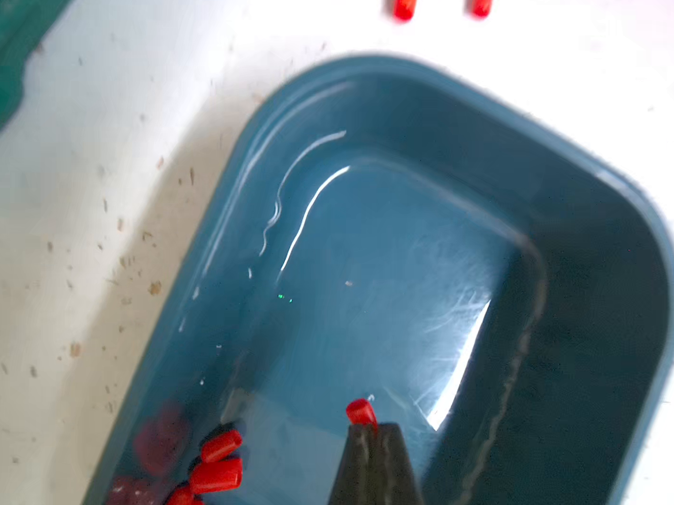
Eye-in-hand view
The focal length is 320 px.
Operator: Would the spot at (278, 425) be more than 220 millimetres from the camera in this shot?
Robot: No
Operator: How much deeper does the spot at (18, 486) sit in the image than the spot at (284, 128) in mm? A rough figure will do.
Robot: Around 57 millimetres
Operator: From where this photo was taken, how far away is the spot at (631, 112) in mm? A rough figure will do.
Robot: Around 161 millimetres
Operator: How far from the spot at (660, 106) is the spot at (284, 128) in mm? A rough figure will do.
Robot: Around 209 millimetres
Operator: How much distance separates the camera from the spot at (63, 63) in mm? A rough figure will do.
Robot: Around 162 millimetres
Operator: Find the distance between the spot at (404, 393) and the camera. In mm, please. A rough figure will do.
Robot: Around 162 millimetres
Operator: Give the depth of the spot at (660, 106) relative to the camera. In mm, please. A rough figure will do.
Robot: Around 161 millimetres
